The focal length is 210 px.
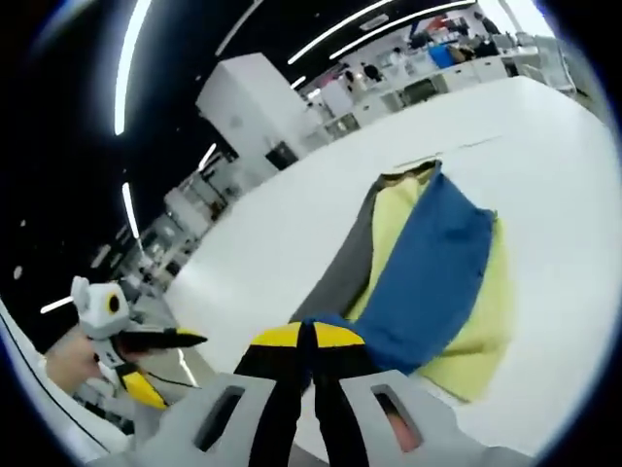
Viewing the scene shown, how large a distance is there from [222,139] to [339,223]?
11.751 ft

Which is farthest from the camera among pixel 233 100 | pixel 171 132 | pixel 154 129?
pixel 171 132

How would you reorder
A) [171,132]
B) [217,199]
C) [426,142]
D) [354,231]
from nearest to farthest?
[354,231], [426,142], [171,132], [217,199]

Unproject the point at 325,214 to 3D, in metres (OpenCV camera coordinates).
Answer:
(0.045, -0.050, 0.528)

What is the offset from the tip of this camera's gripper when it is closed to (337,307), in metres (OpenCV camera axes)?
(0.030, 0.045, 0.138)

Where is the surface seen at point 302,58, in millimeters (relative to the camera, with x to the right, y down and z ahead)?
(-145, -5307, 4584)

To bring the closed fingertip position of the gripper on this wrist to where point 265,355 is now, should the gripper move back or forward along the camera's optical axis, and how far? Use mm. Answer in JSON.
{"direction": "back", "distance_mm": 56}

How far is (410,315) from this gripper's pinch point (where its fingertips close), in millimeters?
108

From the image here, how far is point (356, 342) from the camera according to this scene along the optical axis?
8.1 centimetres

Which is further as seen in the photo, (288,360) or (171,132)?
(171,132)

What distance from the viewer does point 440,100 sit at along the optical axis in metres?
0.618

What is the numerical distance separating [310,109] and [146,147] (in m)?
3.409

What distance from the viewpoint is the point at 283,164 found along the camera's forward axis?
2493mm

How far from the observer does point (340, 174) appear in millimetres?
666

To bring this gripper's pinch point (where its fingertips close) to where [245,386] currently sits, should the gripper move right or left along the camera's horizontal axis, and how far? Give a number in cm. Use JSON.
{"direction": "left", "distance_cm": 3.2}

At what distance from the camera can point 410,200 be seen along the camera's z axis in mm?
304

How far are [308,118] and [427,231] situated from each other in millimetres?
2700

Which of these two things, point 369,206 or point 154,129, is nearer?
point 369,206

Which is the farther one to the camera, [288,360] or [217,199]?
[217,199]

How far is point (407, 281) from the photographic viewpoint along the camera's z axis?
20.9 cm

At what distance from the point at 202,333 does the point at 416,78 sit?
8.515 feet

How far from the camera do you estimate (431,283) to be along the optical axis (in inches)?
7.62

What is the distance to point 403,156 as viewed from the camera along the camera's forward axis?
48.2 cm

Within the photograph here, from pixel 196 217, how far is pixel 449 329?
776.8cm

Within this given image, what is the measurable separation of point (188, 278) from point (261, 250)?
0.766 meters

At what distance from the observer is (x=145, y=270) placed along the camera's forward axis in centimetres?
485.7

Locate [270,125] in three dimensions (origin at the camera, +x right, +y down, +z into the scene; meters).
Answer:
(-0.527, -1.541, 2.634)
